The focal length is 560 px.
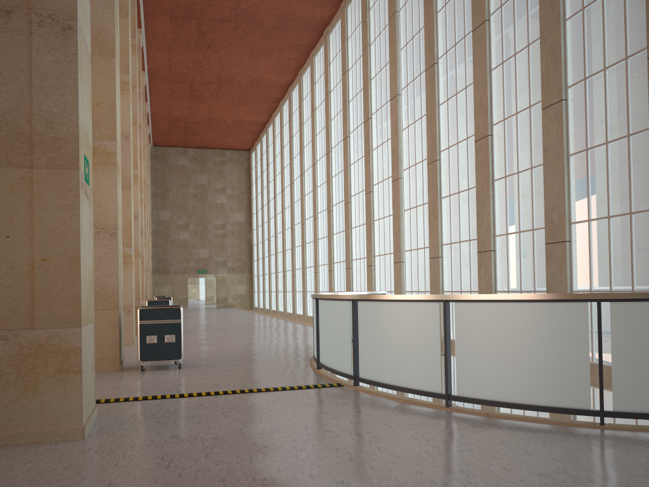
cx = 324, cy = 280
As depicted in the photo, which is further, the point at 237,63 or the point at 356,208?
the point at 237,63

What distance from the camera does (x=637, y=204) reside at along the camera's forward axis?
11887 millimetres

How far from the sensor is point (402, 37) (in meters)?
23.3

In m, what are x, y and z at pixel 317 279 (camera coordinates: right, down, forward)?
(-0.43, -0.02, 35.94)

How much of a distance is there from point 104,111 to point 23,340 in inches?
326

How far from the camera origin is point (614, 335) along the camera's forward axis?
7377mm

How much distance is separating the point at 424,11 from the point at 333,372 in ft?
51.1

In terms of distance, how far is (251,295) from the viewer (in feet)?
204

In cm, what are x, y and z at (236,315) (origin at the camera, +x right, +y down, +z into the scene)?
(-664, 266, 4243)

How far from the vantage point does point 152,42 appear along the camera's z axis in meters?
34.7

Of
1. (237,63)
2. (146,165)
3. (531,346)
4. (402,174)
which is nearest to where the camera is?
(531,346)

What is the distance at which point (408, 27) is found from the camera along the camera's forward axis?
22670 millimetres

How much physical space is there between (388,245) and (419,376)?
53.0 feet

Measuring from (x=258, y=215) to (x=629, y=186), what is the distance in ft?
159

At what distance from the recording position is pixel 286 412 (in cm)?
865

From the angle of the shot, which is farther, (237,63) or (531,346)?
(237,63)

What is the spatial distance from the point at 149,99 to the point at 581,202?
3931 centimetres

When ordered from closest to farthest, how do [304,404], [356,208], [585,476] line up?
1. [585,476]
2. [304,404]
3. [356,208]

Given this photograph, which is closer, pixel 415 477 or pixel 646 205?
pixel 415 477

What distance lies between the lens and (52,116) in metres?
7.28

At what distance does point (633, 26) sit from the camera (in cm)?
1193

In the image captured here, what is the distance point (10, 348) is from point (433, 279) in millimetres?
15708

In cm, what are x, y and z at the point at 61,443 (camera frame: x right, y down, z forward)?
(-334, 207, 711)
